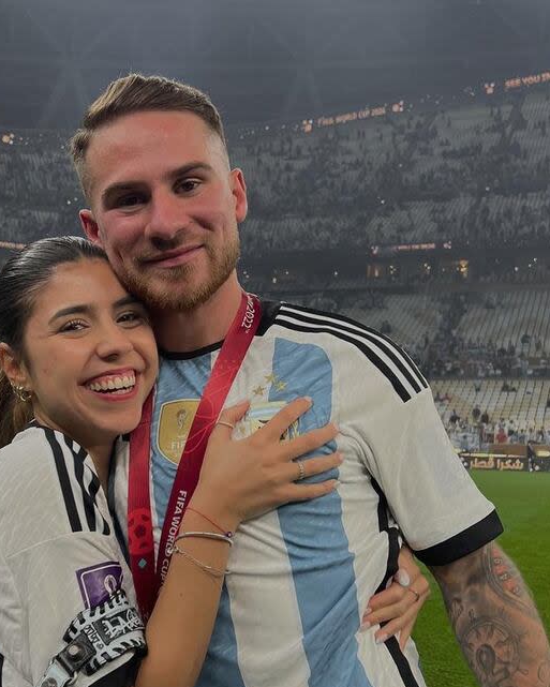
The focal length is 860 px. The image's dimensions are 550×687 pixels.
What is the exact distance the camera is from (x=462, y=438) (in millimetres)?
33534

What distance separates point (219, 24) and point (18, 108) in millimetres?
13951

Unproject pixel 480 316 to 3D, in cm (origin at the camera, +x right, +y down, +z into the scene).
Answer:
(1067, -133, 4595)

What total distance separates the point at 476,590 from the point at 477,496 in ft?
0.63

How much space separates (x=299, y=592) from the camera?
1575 mm

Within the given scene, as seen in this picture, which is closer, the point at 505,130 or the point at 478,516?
the point at 478,516

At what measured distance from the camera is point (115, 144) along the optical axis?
72.9 inches

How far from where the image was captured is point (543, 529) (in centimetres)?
1282

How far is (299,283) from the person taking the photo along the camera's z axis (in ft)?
177

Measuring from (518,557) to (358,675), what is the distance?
31.1 feet

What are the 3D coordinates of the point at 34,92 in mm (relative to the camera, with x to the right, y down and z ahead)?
(-15217, -15816, 54670)

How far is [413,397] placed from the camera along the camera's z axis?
1.71m

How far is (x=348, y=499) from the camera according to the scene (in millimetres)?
1670

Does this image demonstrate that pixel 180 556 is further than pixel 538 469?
No

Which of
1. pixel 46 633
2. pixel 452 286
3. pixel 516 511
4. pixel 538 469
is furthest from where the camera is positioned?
pixel 452 286

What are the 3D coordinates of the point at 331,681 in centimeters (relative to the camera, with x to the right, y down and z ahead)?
(11, 63, 157)

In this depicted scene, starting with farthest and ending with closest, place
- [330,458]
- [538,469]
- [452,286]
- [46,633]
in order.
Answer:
[452,286]
[538,469]
[330,458]
[46,633]

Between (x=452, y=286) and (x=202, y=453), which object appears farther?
(x=452, y=286)

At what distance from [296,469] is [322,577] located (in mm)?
215

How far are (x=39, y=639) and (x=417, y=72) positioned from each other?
185 feet

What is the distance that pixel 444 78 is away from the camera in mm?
54529

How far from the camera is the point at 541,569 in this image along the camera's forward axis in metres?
9.65

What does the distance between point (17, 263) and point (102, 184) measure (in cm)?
25
